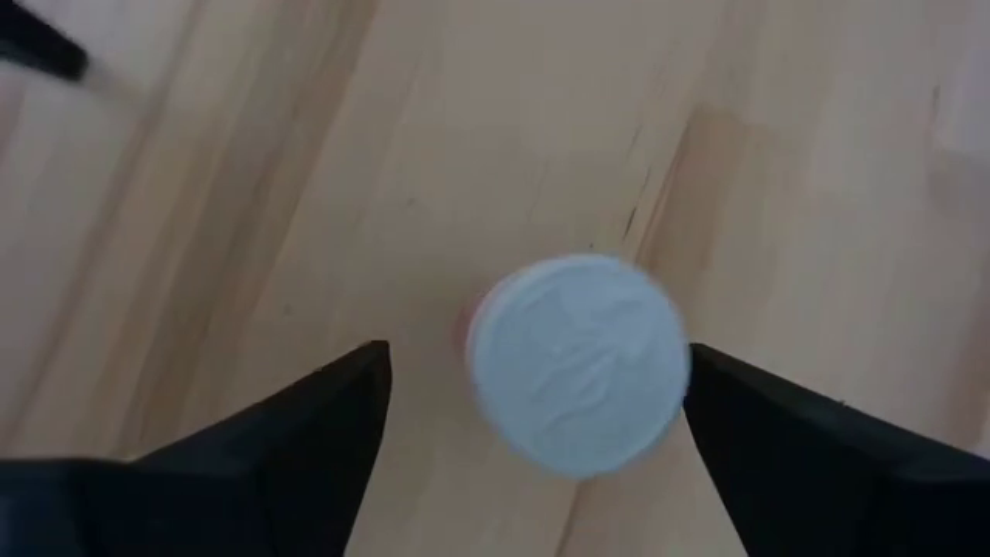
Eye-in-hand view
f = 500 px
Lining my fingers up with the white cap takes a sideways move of 0.5cm to the right.
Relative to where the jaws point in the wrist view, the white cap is 1.2cm up.
